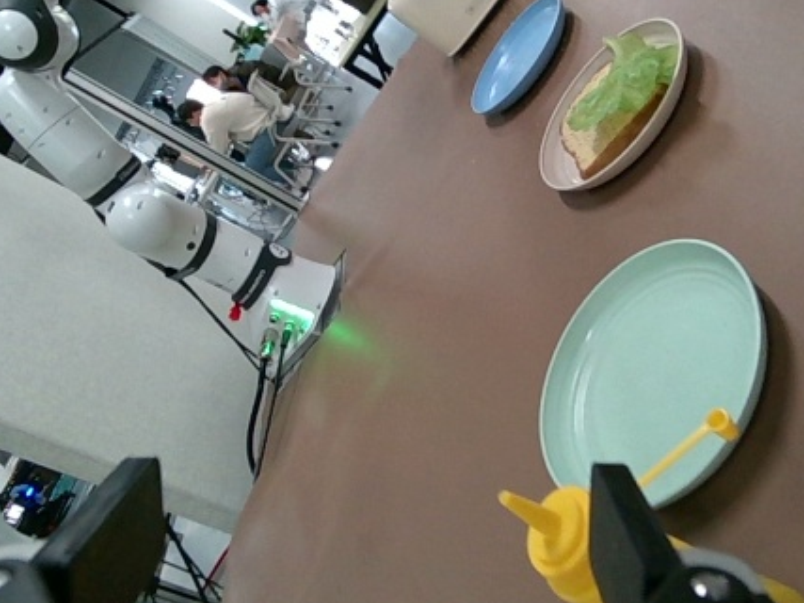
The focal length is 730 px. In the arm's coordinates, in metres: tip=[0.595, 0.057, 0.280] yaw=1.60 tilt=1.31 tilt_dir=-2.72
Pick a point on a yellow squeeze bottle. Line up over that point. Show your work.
Yellow squeeze bottle: at (558, 539)
Going straight down, the gripper lands: below the picture
Gap right in the picture ≈ -0.073 m
Gap up in the picture ≈ 0.067 m
Picture right, in the arm's axes = (cos(yaw), sin(yaw)) = (cos(1.60), sin(1.60)) = (-0.029, 1.000)
Picture up, in the arm's axes = (-sin(yaw), cos(yaw)) = (-1.000, -0.029)
Move = gap right × picture right + gap up × picture up = -0.073 × (-0.029, 1.000) + 0.067 × (-1.000, -0.029) = (-0.065, -0.075) m
Target = tip + move = (0.595, 0.057) + (-0.065, -0.075) = (0.530, -0.018) m
Length of the move = √((-0.065)² + (-0.075)²) = 0.099 m
Lined up already (within 0.02 m)? 0.099 ≥ 0.02, so no
